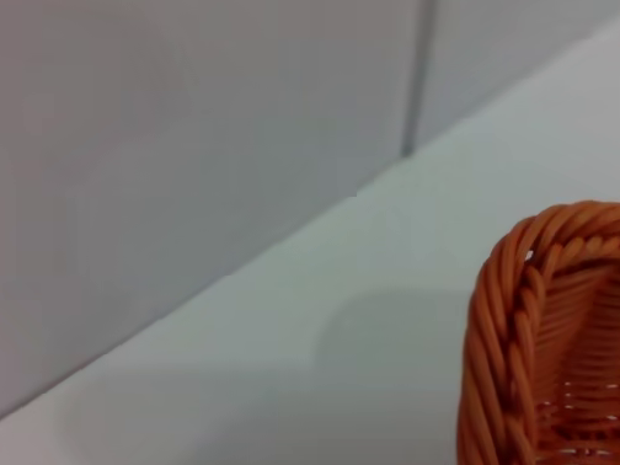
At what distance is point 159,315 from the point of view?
0.338 meters

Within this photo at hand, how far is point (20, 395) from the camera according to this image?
0.310 m

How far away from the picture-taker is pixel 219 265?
13.49 inches

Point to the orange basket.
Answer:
[535, 353]

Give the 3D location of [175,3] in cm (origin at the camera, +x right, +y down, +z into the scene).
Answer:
(-3.9, -6.6, 21.9)

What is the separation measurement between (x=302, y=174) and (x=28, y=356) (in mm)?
139

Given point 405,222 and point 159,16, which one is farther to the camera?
point 405,222

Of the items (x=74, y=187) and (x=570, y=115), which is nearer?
(x=74, y=187)

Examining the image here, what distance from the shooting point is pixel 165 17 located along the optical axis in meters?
0.220

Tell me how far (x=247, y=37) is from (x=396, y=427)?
16.6 centimetres

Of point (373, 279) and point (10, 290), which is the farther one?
point (373, 279)

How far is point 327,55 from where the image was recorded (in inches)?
11.37

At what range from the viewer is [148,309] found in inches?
12.93

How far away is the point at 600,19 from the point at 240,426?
30.0cm

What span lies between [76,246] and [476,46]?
0.208 metres

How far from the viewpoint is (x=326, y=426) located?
12.16 inches

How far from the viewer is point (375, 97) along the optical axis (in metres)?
0.334

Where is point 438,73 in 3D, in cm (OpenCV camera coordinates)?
(5.9, -7.4, 35.6)
